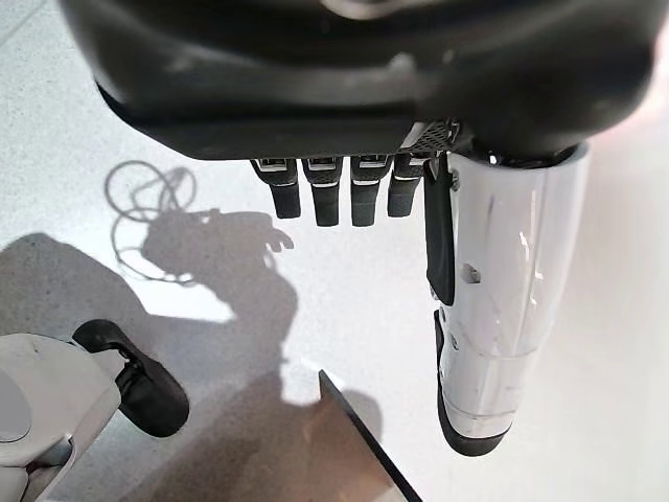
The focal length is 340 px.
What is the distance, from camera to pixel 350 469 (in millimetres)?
520

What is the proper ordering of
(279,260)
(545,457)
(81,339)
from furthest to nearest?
(545,457) > (279,260) > (81,339)

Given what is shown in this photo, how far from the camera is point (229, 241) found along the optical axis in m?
0.47

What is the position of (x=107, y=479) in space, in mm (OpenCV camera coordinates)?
(-276, 270, 385)

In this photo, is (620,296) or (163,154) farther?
(620,296)

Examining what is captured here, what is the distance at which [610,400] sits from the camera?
84.8 cm

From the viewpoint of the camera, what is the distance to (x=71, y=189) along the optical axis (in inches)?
15.79

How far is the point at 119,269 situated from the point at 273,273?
0.19 meters

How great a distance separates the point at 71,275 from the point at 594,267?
3.525 ft

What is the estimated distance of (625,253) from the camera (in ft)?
3.09

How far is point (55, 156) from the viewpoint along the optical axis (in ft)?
1.31

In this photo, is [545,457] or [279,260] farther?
[545,457]

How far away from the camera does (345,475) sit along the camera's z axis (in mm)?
515

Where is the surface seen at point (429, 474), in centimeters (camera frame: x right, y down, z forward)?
(14.7, 39.9, 58.9)

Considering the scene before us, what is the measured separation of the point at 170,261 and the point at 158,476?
10.29 inches

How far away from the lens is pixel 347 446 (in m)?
0.52

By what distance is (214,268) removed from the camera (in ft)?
1.51

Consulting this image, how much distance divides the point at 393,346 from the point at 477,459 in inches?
11.53

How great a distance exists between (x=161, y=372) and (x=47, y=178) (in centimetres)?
26.6

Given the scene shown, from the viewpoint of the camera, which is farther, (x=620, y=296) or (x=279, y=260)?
(x=620, y=296)

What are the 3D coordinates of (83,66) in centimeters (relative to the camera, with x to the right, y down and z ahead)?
(-33.2, -22.8, 42.2)

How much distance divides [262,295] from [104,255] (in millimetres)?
200

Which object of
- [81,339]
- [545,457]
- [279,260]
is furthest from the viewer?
[545,457]
